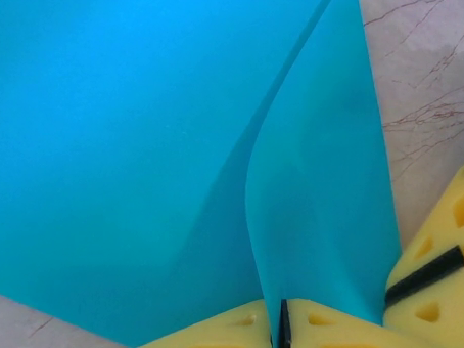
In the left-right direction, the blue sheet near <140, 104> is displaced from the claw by 1.1 inches left.
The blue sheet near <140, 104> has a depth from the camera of 3.2 inches.
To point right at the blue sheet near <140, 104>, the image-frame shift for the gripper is up.
